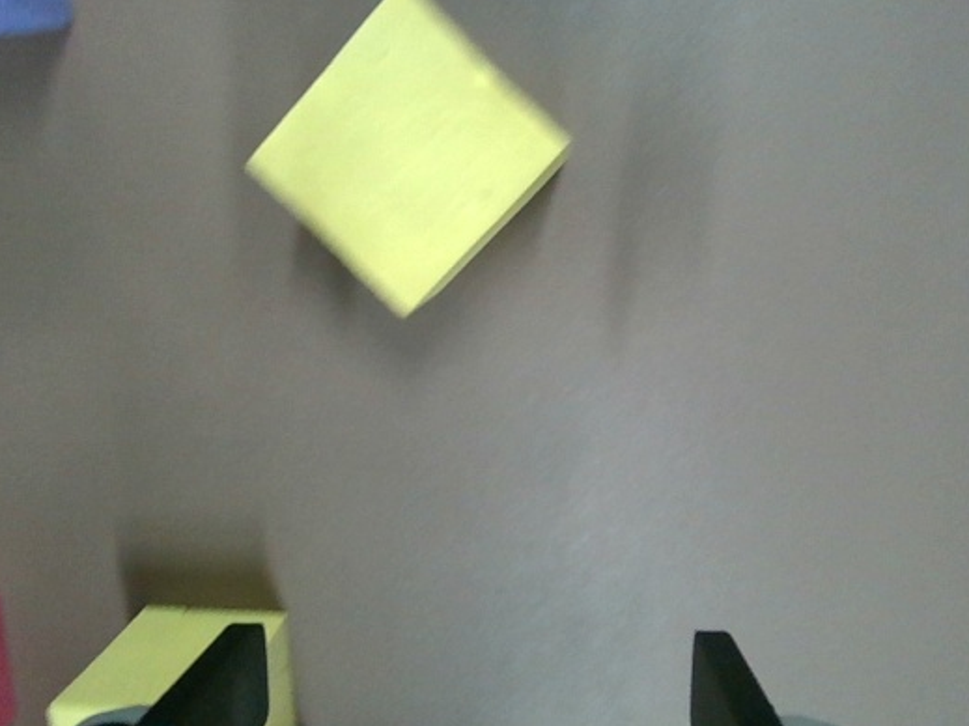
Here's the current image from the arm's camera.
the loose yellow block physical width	6.5 centimeters
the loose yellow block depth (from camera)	19.2 centimeters
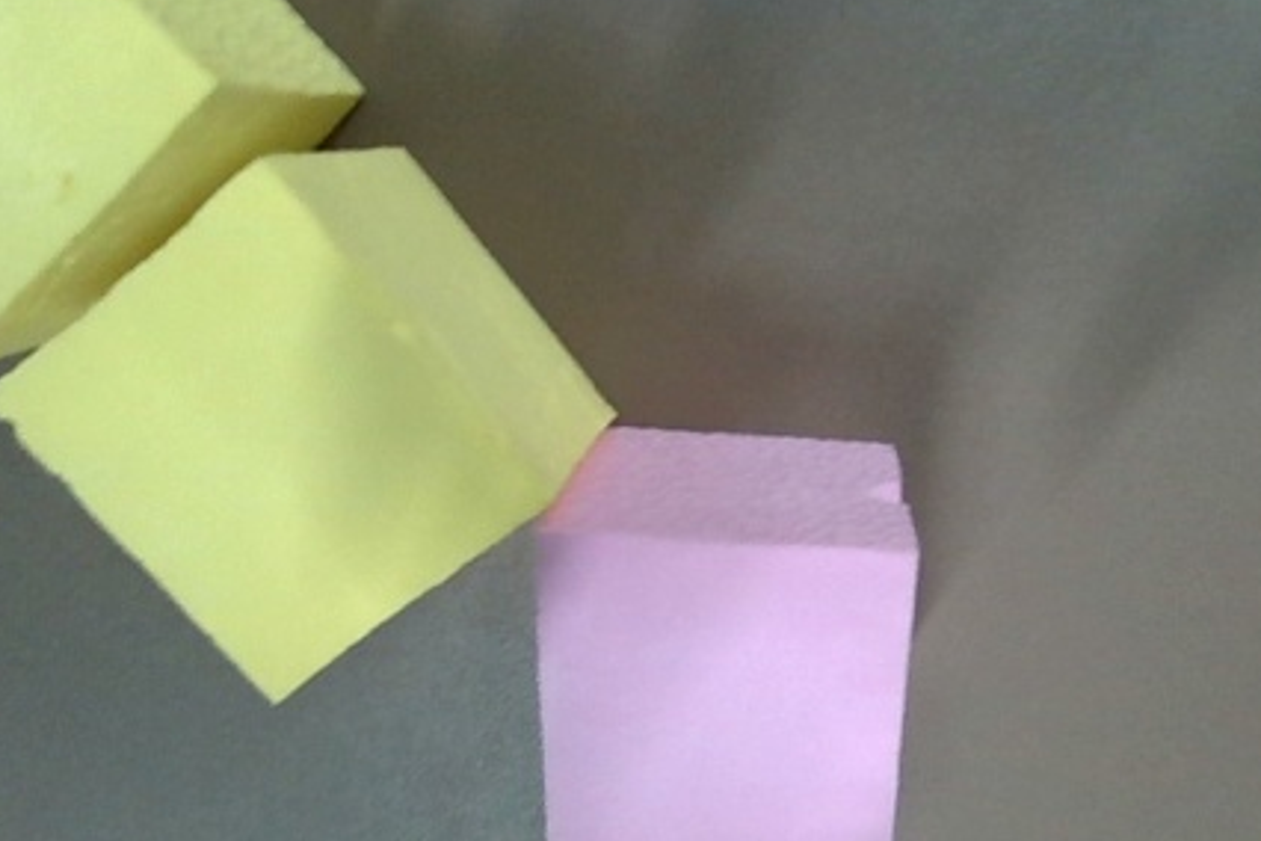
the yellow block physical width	8.0 centimeters
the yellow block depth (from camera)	17.0 centimeters
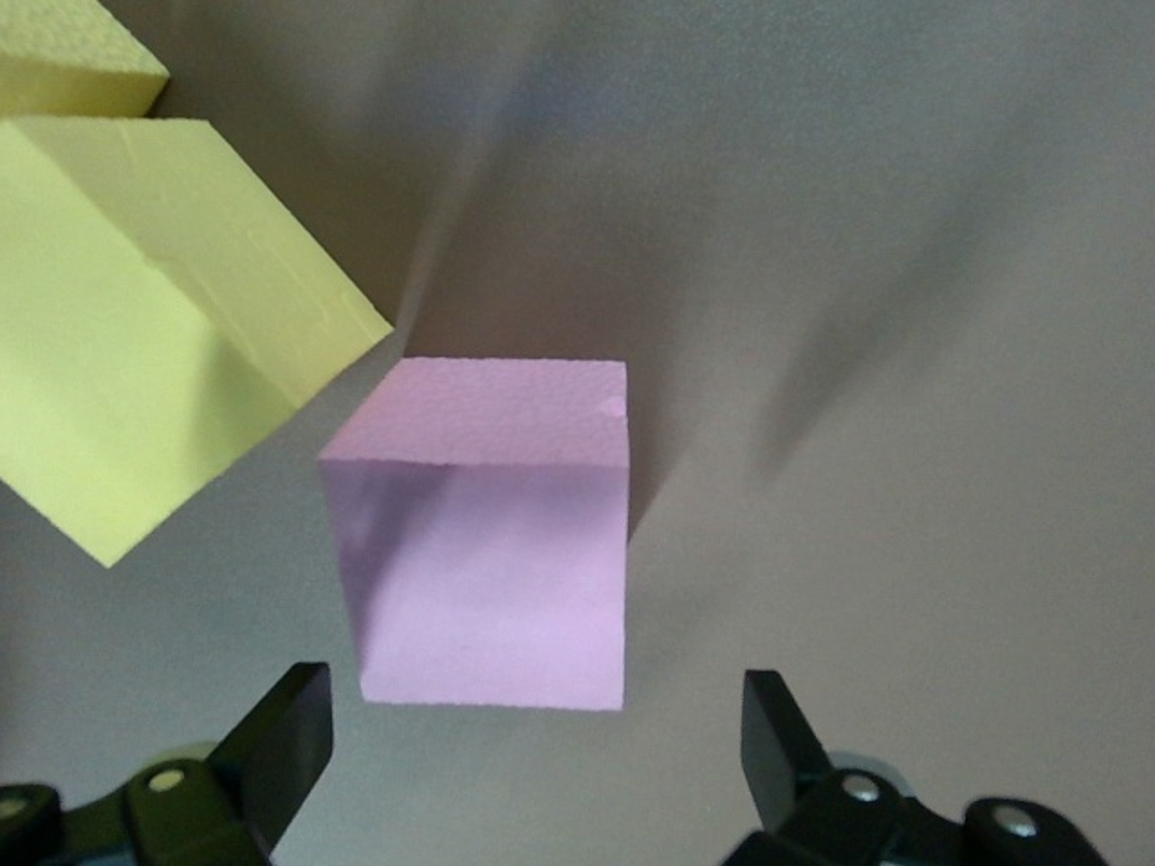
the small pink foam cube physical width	5.7 centimeters
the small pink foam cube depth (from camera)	13.3 centimeters
